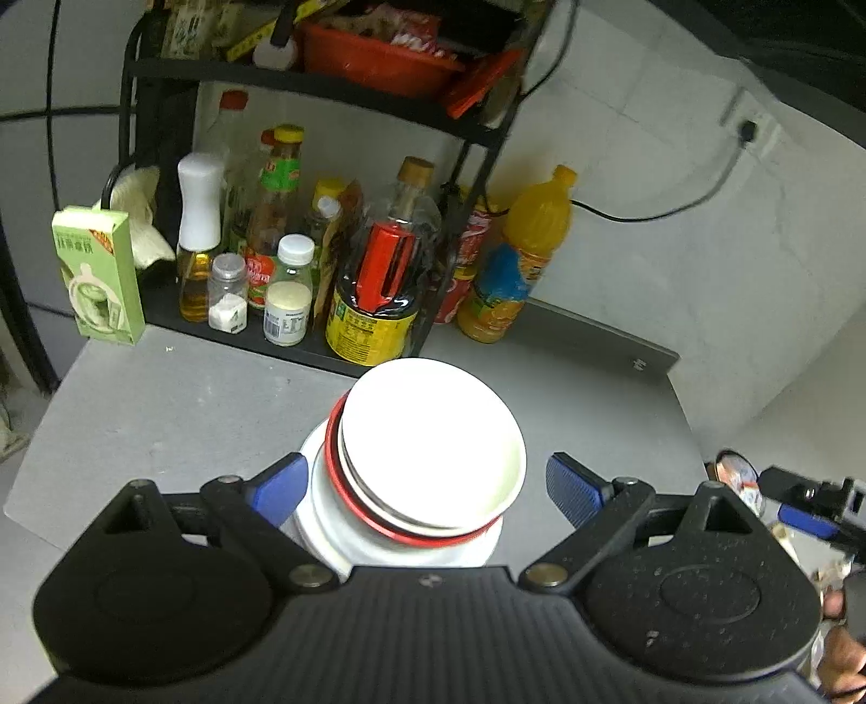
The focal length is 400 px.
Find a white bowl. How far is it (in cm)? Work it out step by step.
Position in the image: (434, 443)
Edges: (347, 398), (519, 491)
Size in the image = √((519 - 347)² + (491 - 398)²) = 196 px
Actual size ≈ 14.4 cm
Depth = focal length × actual size / size in the image = 400 × 14.4 / 196 = 29.4 cm
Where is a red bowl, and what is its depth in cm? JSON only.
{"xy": [377, 64], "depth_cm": 26.6}
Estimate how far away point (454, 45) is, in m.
0.351
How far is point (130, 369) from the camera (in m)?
0.355
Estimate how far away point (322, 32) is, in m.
0.246
